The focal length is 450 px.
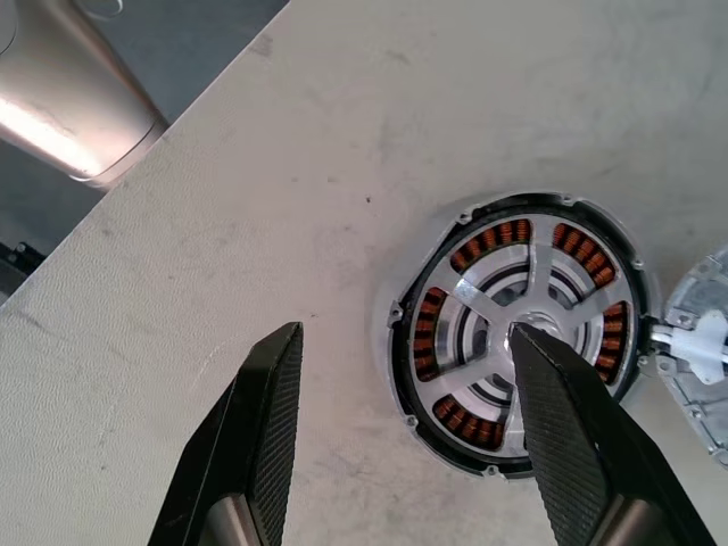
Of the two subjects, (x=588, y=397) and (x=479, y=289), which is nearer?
(x=588, y=397)

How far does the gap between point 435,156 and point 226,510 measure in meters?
0.130

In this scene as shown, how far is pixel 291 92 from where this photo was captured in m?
0.146

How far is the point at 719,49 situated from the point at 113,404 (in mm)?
262

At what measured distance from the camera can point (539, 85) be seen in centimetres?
16.3

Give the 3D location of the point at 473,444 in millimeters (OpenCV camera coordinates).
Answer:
(39, 59, 149)

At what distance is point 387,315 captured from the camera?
0.476 feet

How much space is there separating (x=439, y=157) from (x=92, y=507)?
0.168 metres

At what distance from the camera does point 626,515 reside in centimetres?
6.1

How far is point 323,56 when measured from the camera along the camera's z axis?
0.481 ft

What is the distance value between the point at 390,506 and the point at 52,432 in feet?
0.393

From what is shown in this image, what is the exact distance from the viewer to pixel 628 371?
14.8 centimetres

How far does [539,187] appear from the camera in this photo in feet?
0.539

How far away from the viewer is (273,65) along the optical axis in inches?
5.66

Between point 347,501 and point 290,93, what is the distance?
14.6cm

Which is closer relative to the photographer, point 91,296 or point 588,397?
point 588,397

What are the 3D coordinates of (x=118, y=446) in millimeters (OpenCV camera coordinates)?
(-79, 58, 145)

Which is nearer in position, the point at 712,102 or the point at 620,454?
the point at 620,454

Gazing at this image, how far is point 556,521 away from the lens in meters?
0.078

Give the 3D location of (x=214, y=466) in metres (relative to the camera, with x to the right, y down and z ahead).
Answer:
(-0.021, 0.029, 0.064)
